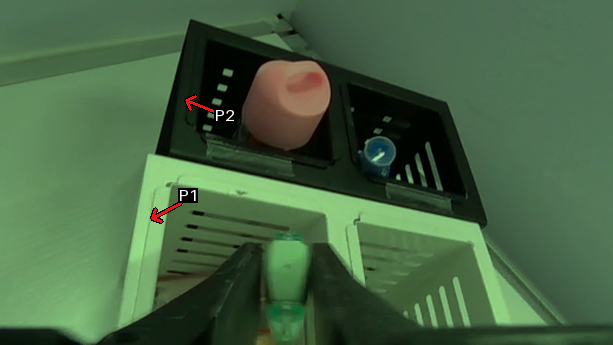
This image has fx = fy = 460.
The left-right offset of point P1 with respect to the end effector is five centimetres left.
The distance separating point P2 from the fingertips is eleven centimetres.
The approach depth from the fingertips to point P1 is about three centimetres.
